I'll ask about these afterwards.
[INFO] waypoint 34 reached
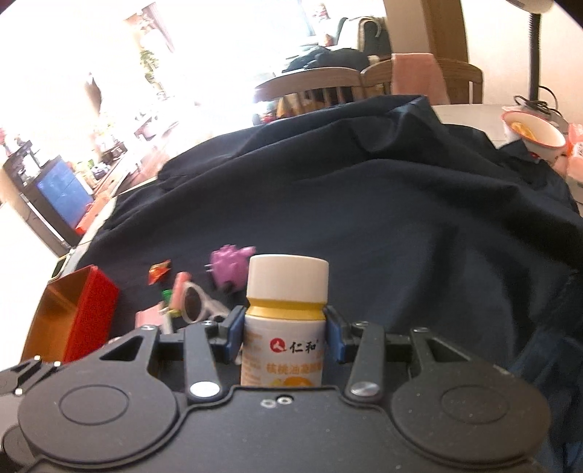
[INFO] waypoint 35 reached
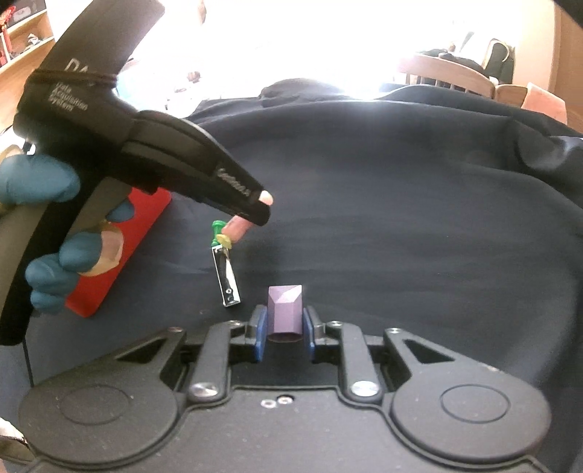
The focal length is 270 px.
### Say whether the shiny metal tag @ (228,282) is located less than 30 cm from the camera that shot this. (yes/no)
Yes

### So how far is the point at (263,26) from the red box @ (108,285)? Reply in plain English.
The real-world distance between the point at (263,26) and the red box @ (108,285) is approximately 442.6 cm.

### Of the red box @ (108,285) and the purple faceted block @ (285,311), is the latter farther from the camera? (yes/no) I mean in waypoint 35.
No

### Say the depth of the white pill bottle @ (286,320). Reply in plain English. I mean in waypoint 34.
The camera sees the white pill bottle @ (286,320) at a depth of 11.0 cm.

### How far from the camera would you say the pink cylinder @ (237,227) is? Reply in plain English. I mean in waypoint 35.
The distance from the camera to the pink cylinder @ (237,227) comes out to 20.1 cm.

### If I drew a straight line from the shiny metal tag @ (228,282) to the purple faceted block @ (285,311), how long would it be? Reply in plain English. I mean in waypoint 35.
The distance separating the shiny metal tag @ (228,282) and the purple faceted block @ (285,311) is roughly 8.5 cm.

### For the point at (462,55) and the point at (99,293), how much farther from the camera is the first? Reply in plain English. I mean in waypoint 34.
The range offset of the point at (462,55) beyond the point at (99,293) is 100.3 cm.

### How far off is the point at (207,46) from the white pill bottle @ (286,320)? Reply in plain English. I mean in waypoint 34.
distance from the white pill bottle @ (286,320) to the point at (207,46) is roughly 497.1 cm

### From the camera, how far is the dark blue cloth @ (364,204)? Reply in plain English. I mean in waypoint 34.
The camera is separated from the dark blue cloth @ (364,204) by 32.1 cm.

